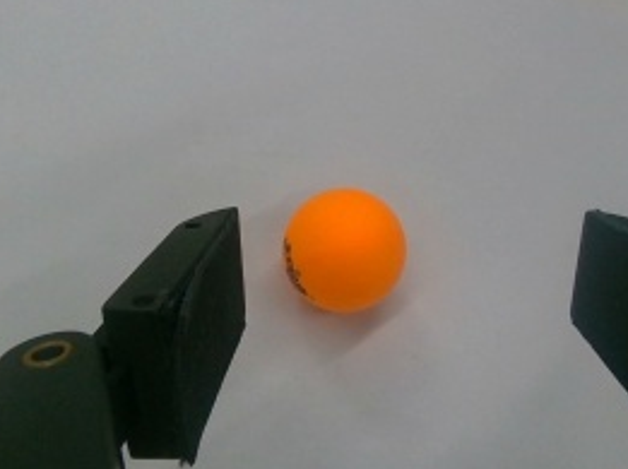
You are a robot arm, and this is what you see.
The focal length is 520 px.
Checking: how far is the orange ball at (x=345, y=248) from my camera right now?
about 15.8 centimeters

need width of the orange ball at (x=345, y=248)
about 3.9 centimeters

